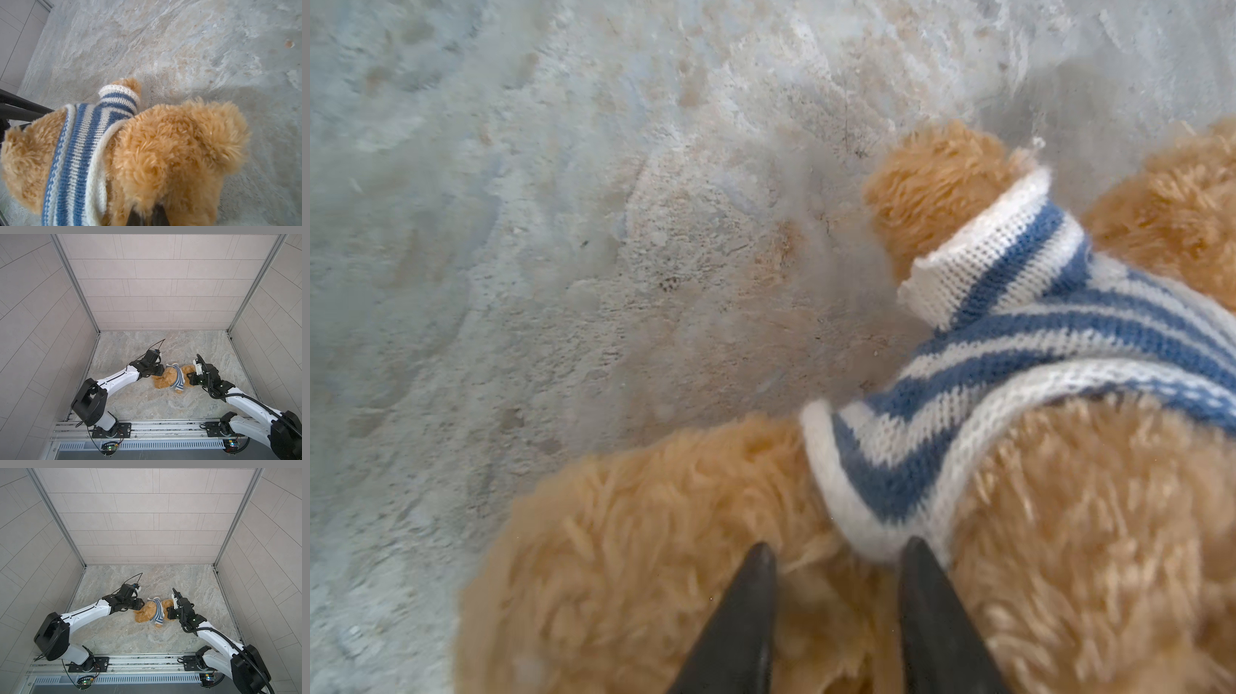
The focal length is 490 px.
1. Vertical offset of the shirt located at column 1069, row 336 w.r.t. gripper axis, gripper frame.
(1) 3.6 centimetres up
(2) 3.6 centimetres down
(1)
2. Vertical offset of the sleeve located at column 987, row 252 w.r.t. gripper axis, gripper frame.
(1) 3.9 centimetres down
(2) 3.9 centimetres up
(2)
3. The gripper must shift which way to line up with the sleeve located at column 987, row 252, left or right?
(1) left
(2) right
(2)
